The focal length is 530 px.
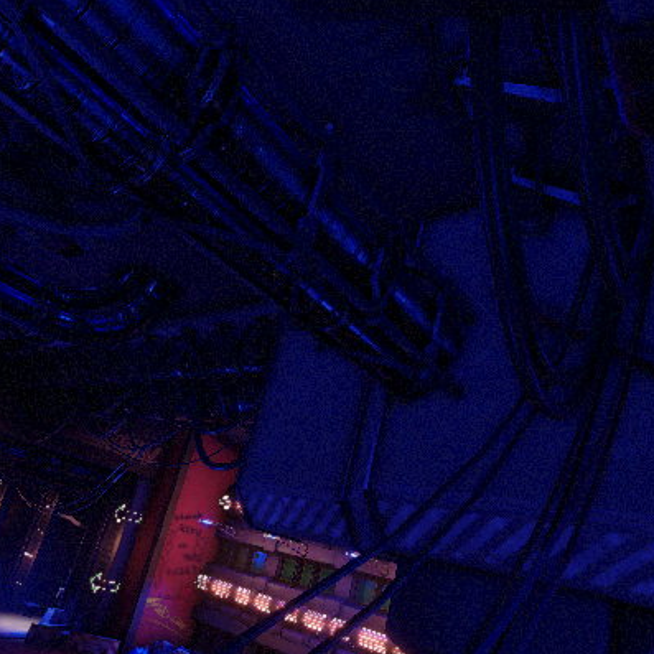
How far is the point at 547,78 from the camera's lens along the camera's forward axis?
518cm

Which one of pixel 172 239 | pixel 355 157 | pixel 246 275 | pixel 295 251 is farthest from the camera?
pixel 172 239

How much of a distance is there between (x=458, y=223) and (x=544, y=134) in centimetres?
205

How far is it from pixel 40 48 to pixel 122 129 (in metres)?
0.64

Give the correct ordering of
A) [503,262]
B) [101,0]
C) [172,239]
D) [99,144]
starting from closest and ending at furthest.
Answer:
1. [503,262]
2. [101,0]
3. [99,144]
4. [172,239]

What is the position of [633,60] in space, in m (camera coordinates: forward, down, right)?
(1.39, -0.63, 0.74)

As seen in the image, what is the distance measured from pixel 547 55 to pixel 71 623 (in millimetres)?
33307

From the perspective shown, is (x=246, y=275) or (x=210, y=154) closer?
(x=210, y=154)

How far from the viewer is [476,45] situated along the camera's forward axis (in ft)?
9.80

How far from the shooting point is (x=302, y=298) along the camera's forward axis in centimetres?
558

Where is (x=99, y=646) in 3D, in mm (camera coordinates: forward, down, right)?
(24334, 16093, -11446)

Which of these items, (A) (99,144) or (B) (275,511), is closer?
(A) (99,144)

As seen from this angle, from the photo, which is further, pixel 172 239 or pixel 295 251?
pixel 172 239

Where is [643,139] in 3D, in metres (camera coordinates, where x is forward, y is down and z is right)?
(1.63, -0.53, 0.92)

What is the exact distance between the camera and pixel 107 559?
2806 centimetres

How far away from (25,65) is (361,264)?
10.8 ft

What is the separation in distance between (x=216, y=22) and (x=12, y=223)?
7559 mm

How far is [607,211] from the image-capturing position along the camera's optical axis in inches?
150

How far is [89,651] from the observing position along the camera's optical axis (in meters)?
24.1

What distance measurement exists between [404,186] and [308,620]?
21.9 meters

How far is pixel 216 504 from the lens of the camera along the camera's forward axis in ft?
100

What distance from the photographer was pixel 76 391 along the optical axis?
72.2 feet

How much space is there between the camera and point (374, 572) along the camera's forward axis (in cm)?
2312
